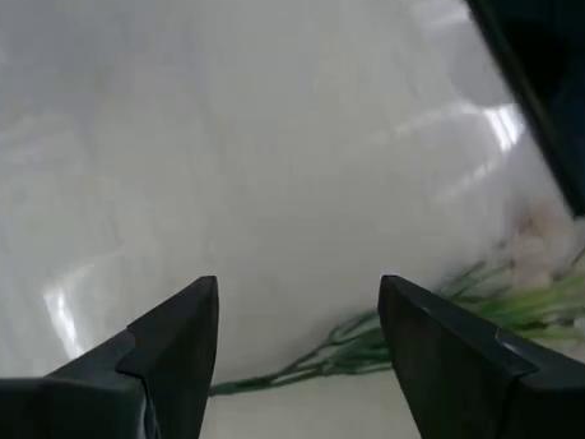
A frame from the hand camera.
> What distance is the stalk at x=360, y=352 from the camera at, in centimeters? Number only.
25.4
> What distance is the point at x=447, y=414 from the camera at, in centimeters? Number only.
7.7
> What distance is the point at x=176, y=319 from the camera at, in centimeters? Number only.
7.8
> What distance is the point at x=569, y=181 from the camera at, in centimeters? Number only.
31.8
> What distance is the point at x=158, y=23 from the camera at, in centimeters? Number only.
26.1
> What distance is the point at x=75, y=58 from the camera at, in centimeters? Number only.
24.3
